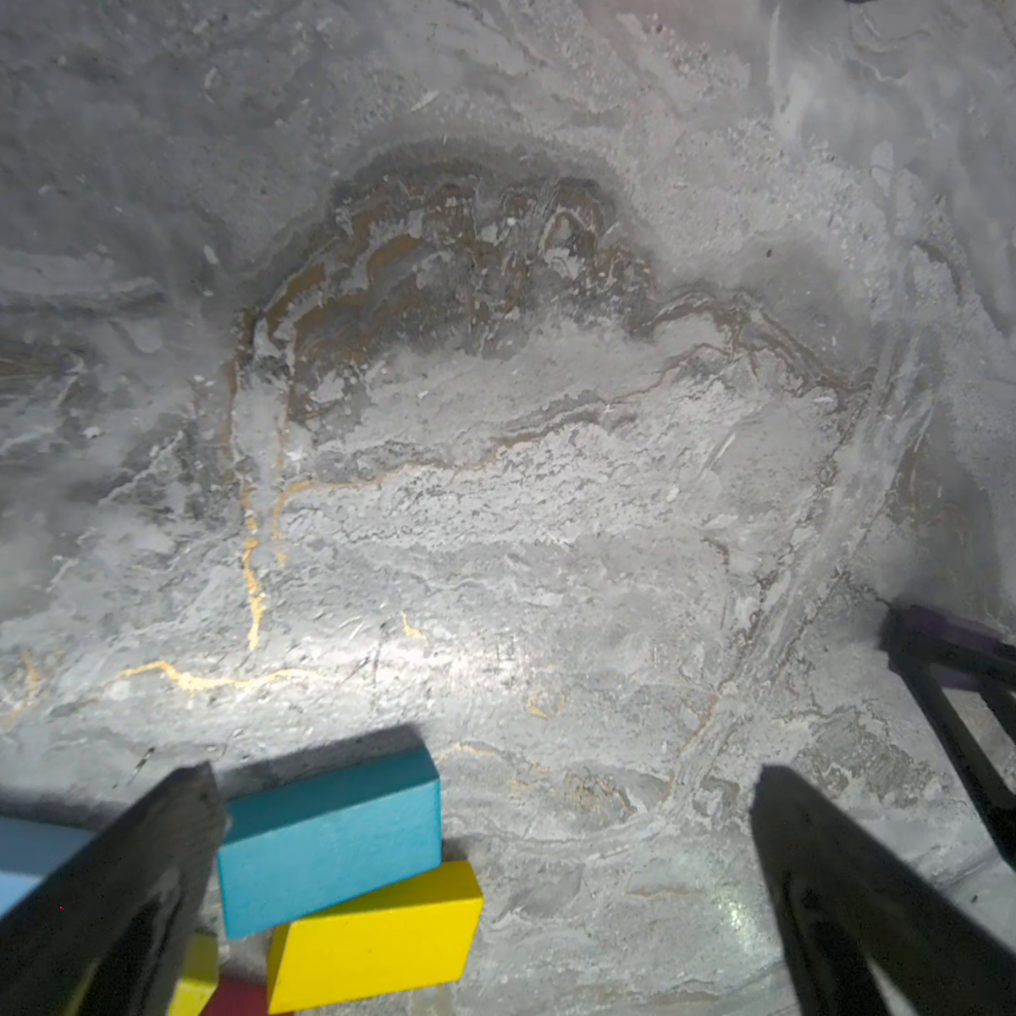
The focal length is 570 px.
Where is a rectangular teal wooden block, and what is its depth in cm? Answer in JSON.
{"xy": [336, 834], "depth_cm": 15.5}
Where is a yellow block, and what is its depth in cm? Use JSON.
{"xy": [387, 943], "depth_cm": 17.1}
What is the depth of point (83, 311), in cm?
11.9
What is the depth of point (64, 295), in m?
0.117
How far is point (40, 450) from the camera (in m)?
0.121
